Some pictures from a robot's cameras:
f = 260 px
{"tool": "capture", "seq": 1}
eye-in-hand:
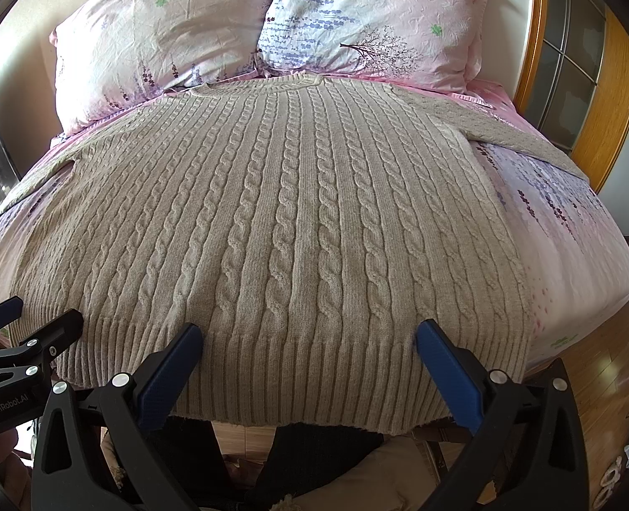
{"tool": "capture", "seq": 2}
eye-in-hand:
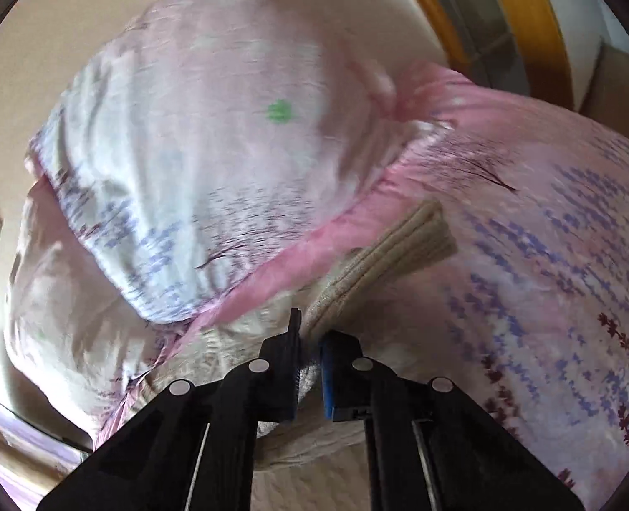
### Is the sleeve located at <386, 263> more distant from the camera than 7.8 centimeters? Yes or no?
yes

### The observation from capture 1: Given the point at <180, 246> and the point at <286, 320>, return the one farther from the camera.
the point at <180, 246>

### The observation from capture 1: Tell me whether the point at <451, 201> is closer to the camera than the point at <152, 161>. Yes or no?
yes

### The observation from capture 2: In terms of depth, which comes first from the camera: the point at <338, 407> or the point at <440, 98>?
the point at <338, 407>

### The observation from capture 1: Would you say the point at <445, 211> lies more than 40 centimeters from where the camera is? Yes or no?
no

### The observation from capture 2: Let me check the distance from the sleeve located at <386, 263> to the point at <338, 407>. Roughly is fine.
6 centimeters

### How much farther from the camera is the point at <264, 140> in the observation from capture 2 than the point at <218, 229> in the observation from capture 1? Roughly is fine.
6 centimeters

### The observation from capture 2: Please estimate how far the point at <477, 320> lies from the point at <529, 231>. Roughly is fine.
8 centimeters

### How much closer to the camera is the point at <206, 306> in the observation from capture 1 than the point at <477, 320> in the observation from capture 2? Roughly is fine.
2 centimeters

